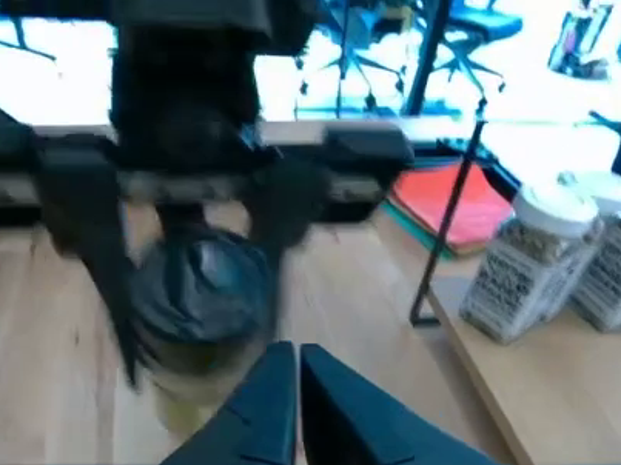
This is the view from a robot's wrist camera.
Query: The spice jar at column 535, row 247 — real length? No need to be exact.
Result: Approximately 0.11 m
